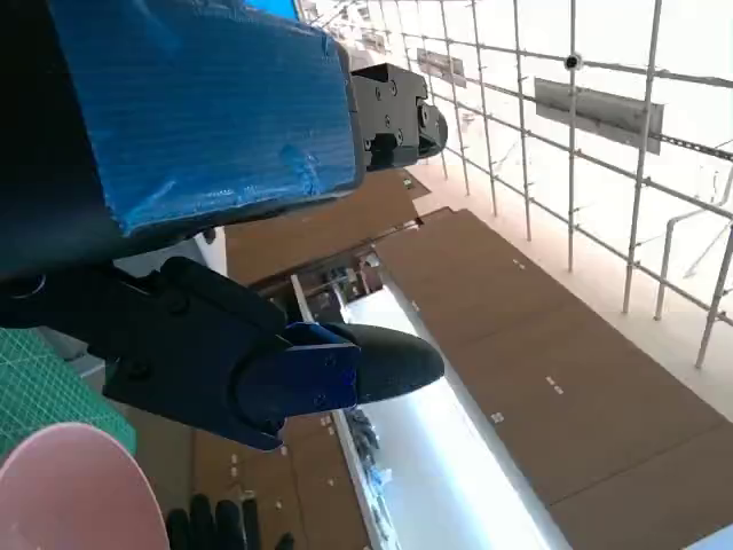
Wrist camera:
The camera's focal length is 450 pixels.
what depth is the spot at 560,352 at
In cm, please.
243.6 centimeters
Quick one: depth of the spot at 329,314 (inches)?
138.1 inches
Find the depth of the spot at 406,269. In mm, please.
3432 millimeters
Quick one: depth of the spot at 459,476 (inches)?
90.5 inches
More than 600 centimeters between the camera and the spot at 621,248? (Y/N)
N
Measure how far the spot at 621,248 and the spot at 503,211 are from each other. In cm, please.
128.4 centimeters
